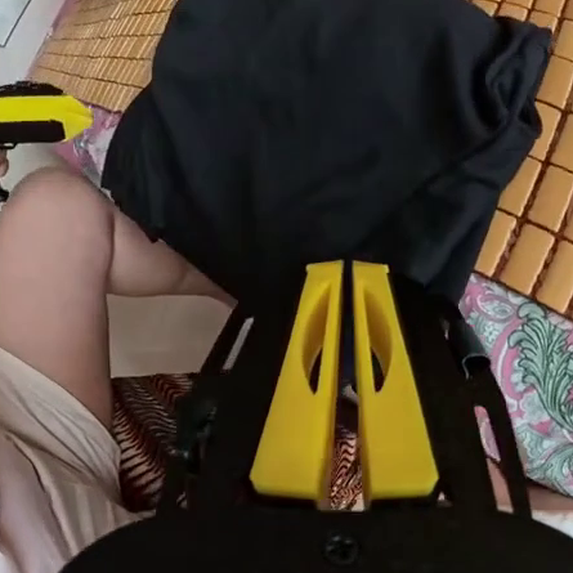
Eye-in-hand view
the spot at x=376, y=547 distance from viewpoint:
45 mm
the spot at x=535, y=295 camera range:
207 mm
farther item, the spot at x=442, y=415 vs the spot at x=506, y=76:
the spot at x=506, y=76
the spot at x=280, y=457 depth:
65 mm
the spot at x=143, y=415 range from camera:
545 mm
viewer distance to the spot at x=518, y=222:
216 mm
the spot at x=535, y=295 / the spot at x=518, y=222 distance:
53 mm
